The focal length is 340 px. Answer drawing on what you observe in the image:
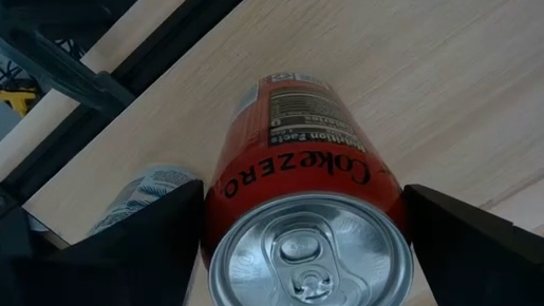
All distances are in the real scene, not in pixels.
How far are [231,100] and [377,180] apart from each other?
120 millimetres

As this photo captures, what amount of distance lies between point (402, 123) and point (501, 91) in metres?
0.06

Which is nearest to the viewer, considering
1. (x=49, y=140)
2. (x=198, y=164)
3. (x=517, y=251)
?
(x=517, y=251)

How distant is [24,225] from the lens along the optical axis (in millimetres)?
258

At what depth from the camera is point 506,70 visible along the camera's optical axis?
0.600 ft

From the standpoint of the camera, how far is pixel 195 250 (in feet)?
0.31

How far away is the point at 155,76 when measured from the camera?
204 millimetres

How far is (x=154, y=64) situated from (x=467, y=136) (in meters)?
0.19

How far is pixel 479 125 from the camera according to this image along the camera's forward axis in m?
0.20

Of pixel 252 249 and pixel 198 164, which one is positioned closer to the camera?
pixel 252 249

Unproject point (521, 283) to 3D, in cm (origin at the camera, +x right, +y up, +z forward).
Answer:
(4.7, -2.4, 6.3)

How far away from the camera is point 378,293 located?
3.61 inches

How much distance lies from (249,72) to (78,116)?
12.2 centimetres

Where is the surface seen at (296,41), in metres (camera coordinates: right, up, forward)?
(0.013, 0.059, 0.177)

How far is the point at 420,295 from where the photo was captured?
316 mm

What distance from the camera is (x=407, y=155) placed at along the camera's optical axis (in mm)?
206

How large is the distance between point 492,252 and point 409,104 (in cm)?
13.5

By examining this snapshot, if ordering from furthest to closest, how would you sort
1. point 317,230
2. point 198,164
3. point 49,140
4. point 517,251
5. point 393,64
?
point 49,140 > point 198,164 > point 393,64 > point 317,230 > point 517,251

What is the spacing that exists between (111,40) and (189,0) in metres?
0.06

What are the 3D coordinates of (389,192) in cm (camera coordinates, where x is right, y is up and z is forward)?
(3.1, -1.0, 8.8)

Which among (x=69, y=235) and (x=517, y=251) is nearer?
(x=517, y=251)

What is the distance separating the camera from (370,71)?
184mm

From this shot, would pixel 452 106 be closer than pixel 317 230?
No
